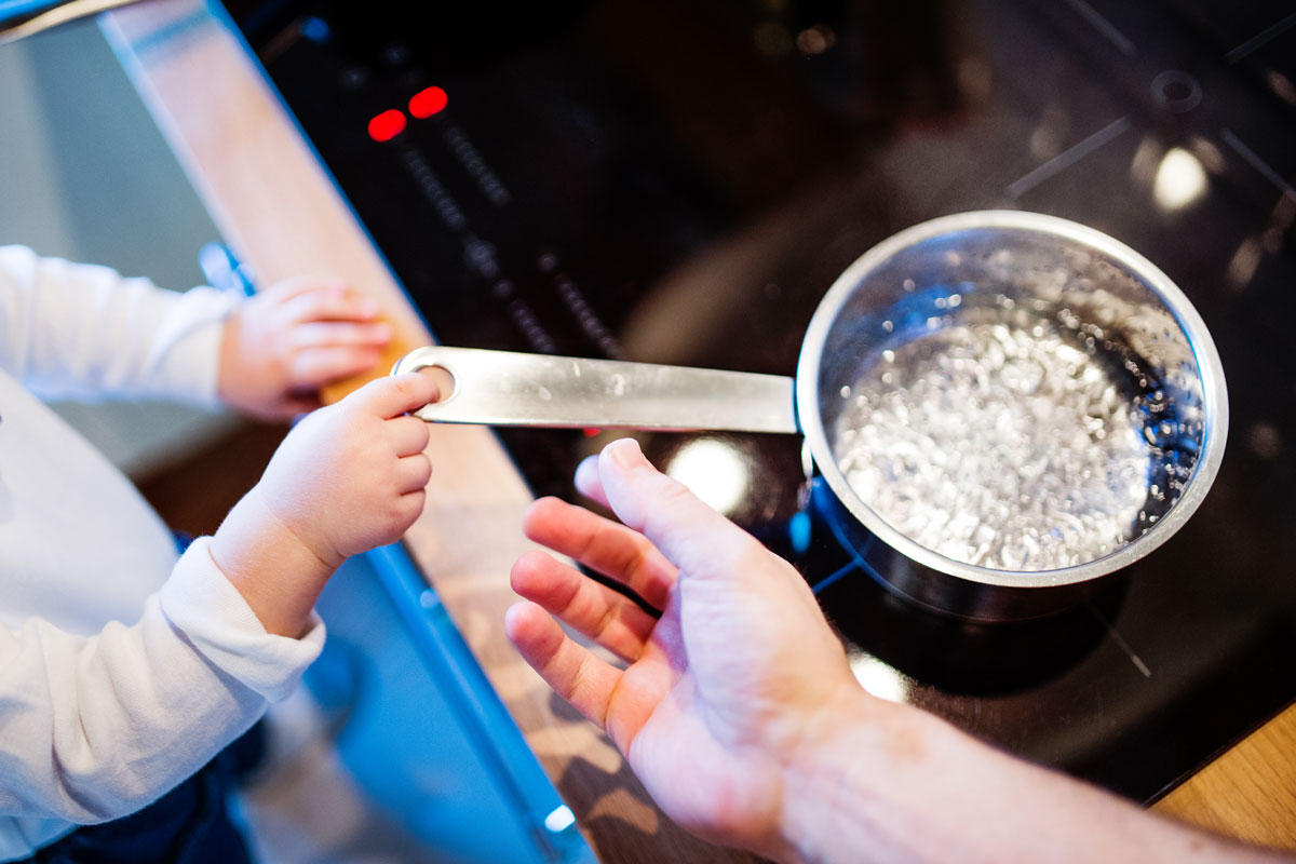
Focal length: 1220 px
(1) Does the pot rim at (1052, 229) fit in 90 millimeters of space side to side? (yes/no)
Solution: No.
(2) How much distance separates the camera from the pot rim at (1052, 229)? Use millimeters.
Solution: 467 millimeters.
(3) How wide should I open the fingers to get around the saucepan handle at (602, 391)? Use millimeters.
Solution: 25 millimeters.
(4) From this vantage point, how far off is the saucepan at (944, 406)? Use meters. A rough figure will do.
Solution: 0.48 meters.
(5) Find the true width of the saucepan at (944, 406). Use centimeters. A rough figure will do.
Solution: 15 centimeters.
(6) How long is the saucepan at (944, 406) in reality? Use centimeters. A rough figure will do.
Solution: 32 centimeters.
